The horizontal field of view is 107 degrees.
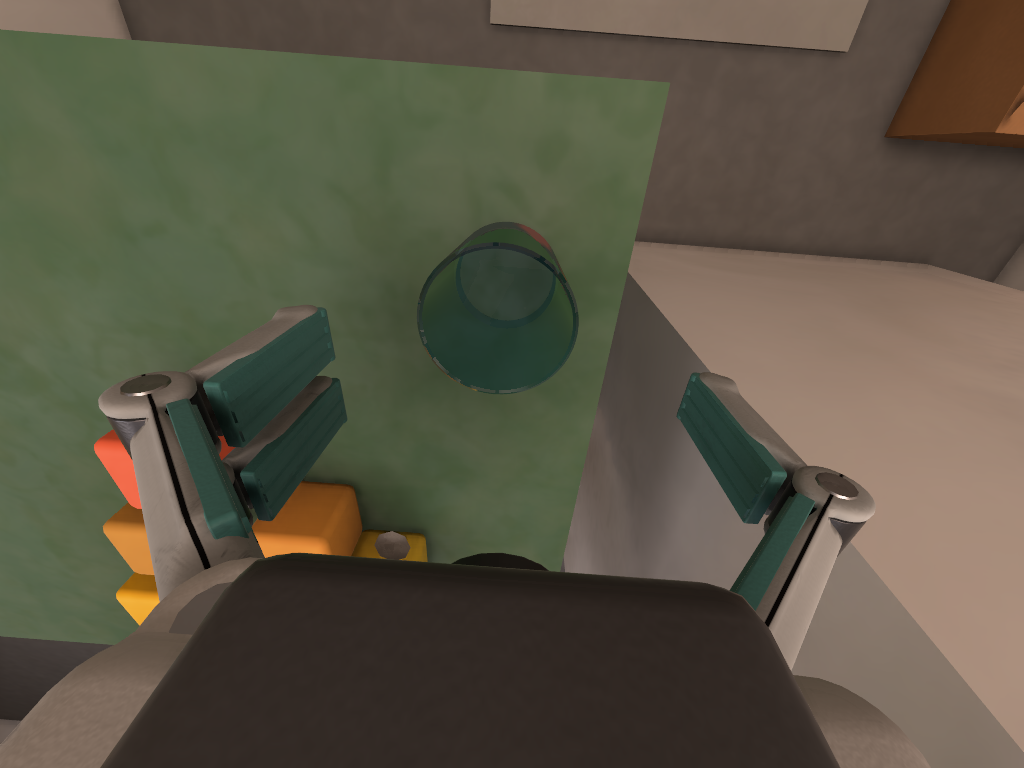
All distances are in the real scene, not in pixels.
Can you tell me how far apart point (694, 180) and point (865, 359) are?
632 mm

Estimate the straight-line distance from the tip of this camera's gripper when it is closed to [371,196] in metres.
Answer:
0.120

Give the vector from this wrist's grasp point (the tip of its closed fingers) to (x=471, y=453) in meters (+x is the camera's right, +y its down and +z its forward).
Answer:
(-0.028, 0.049, 0.129)

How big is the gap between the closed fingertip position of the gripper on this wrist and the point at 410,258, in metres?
0.102

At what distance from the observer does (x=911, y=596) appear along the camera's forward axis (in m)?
0.186

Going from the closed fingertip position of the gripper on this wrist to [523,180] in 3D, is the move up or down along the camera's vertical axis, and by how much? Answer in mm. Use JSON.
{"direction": "up", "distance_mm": 92}

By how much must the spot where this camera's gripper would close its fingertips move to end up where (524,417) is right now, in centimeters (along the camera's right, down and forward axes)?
(0.8, 2.3, 11.2)

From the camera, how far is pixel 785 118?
0.809 metres

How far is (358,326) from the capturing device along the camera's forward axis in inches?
8.48

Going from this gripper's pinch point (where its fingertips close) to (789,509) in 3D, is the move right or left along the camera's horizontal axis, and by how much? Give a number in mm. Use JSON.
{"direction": "right", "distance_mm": 57}

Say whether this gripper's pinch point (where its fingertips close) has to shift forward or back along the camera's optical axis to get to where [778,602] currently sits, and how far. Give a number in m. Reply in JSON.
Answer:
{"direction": "back", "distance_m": 0.072}

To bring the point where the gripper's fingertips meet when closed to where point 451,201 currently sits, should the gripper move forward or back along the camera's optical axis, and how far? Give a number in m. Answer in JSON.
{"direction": "forward", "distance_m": 0.047}

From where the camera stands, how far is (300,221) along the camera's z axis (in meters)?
0.187

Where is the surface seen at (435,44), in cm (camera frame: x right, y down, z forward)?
(-15.5, -68.7, 76.8)

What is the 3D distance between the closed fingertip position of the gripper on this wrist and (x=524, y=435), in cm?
12.5

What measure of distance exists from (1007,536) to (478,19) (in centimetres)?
102.5

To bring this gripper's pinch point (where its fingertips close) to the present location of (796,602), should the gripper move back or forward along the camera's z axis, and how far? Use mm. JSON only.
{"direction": "back", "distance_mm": 68}

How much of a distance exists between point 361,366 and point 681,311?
17.51 inches

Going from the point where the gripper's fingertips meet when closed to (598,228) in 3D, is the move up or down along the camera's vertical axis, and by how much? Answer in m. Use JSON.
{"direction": "up", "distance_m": 0.074}

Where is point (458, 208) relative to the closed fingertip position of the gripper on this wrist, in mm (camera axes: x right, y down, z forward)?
(-25, -83, 49)
